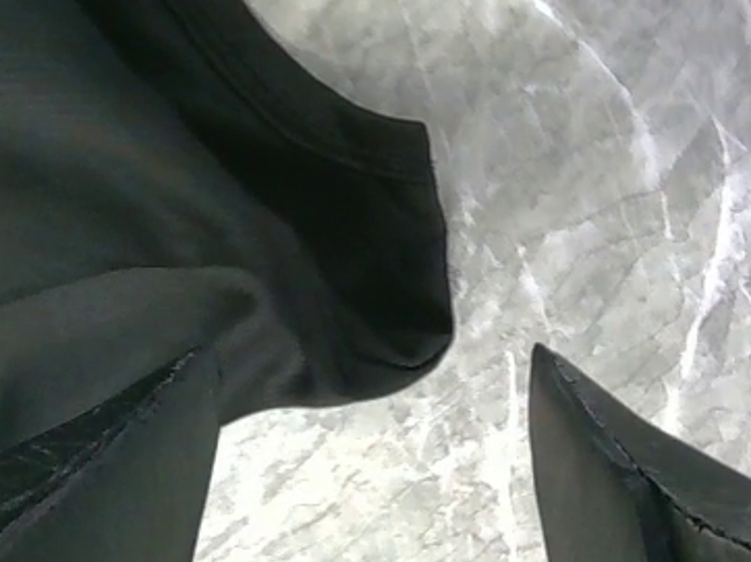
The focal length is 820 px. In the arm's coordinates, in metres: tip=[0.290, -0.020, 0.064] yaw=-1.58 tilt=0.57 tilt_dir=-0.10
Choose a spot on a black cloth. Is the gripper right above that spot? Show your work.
Black cloth: pixel (25, 164)
Spot straight below the gripper: (368, 277)
Offset right in the picture ≈ -0.078 m
Offset up in the picture ≈ 0.029 m
Picture right, in the arm's axes = (cos(yaw), sin(yaw)) = (cos(-1.58), sin(-1.58)) = (-0.009, -1.000)
Picture up, in the arm's axes = (-sin(yaw), cos(yaw)) = (1.000, -0.009)
Move = offset right × picture right + offset up × picture up = -0.078 × (-0.009, -1.000) + 0.029 × (1.000, -0.009) = (0.030, 0.078) m
Goal = tip + move = (0.290, -0.020) + (0.030, 0.078) = (0.320, 0.058) m
Distance to move = √(0.030² + 0.078²) = 0.084 m
Lined up (within 0.02 m)? 0.084 ≥ 0.02, so no
